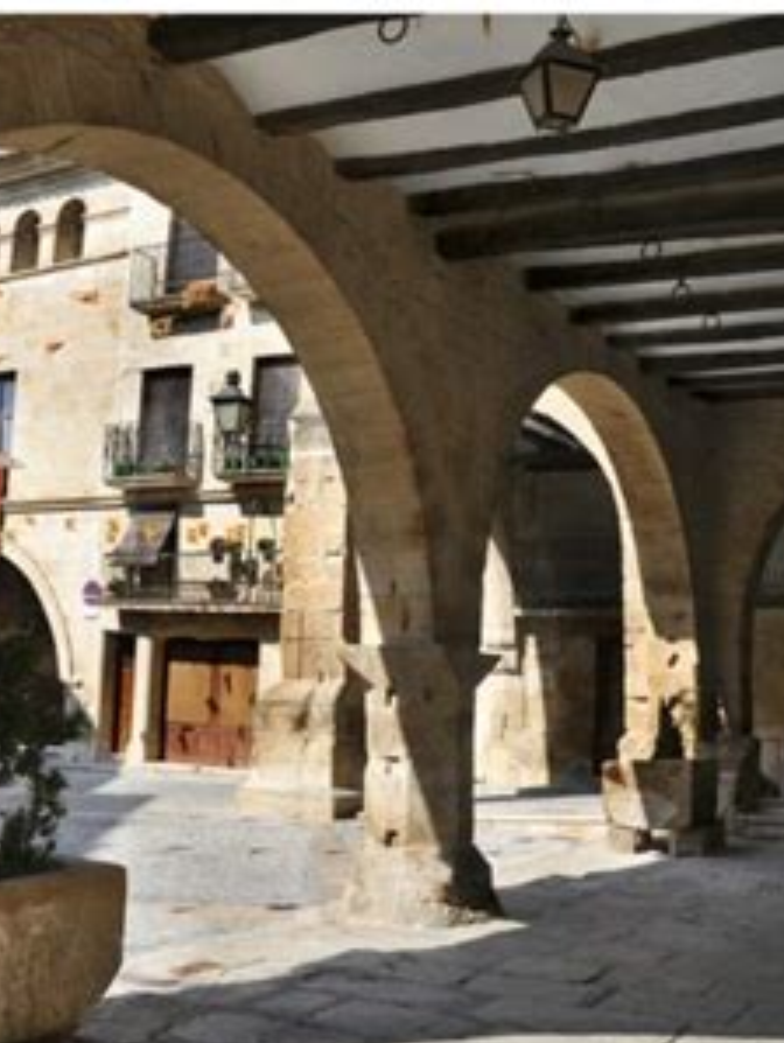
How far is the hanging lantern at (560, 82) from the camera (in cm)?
400.4
